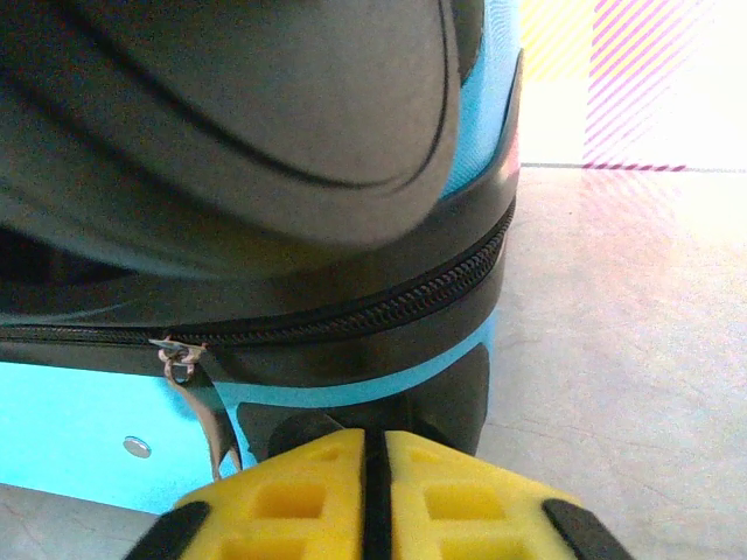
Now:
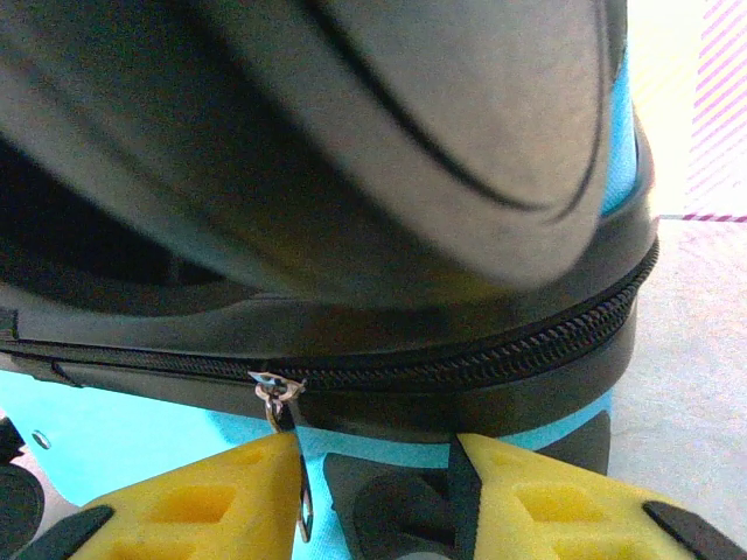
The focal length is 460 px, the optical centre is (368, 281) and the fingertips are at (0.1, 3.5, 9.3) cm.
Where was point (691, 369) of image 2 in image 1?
[572, 290]
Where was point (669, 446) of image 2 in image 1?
[547, 353]
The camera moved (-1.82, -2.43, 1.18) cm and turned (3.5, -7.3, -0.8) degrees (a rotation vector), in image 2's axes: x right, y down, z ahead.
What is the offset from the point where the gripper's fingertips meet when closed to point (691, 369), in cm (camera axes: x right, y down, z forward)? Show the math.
Match in image 1: (572, 290)
Lens distortion: small
With the camera's turn undone = (572, 290) rotated by (-3.5, 7.3, 0.8) degrees = (647, 323)
Disparity in y = 323 - 369 = -46 px
Pixels from centre = 323 - 281 = 42 px
Depth = (focal length * move down - pixels from centre * move ahead) / disparity = (460 * (-2.43) - 42 * 1.18) / (-46) = (-1117.8 - 49.56) / (-46) = -1167.36 / (-46) = 25.4 cm
Right of the camera ≈ 18.1 cm
Down from the camera ≈ 4.9 cm
Offset = (right, down, depth) - fingertips = (18.1, 4.9, 25.4) - (0.1, 3.5, 9.3) = (18.0, 1.4, 16.1) cm
If I closed now, would that point be between the fingertips? no
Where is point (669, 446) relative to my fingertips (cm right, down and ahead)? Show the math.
Match in image 1: (547, 353)
Lens distortion: small
With the camera's turn undone = (547, 353) rotated by (-3.5, 7.3, 0.8) degrees = (620, 391)
Disparity in y = 391 - 446 = -55 px
Pixels from centre = 391 - 281 = 110 px
Depth = (focal length * move down - pixels from centre * move ahead) / disparity = (460 * (-2.43) - 110 * 1.18) / (-55) = (-1117.8 - 129.8) / (-55) = -1247.6 / (-55) = 22.7 cm
Right of the camera ≈ 15.1 cm
Down from the camera ≈ 8.2 cm
Offset = (right, down, depth) - fingertips = (15.1, 8.2, 22.7) - (0.1, 3.5, 9.3) = (15.0, 4.7, 13.4) cm
If I closed now, would that point be between the fingertips? no
